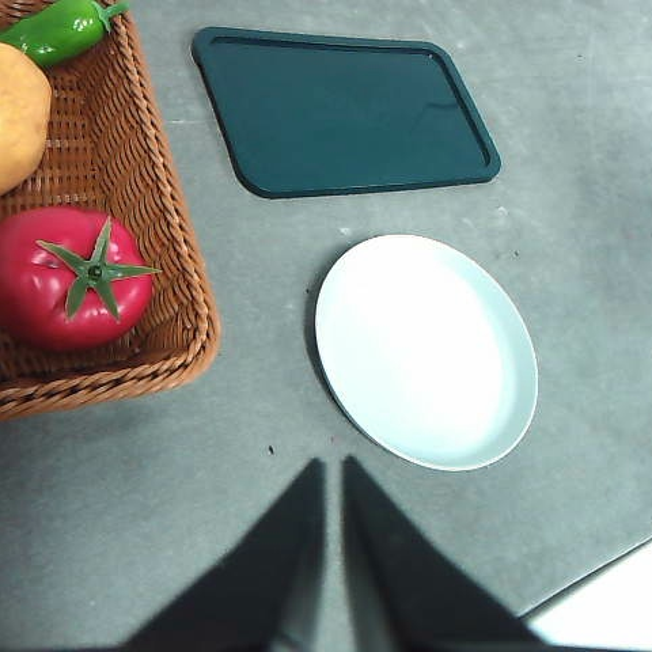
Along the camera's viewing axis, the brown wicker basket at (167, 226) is 364 millimetres out.
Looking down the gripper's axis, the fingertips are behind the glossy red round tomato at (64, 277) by 188 millimetres.
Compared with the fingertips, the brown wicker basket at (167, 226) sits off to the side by 100 millimetres left.
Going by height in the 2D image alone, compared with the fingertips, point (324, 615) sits lower.
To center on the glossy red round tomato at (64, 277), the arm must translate left.
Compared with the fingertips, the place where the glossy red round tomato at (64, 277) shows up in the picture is higher.
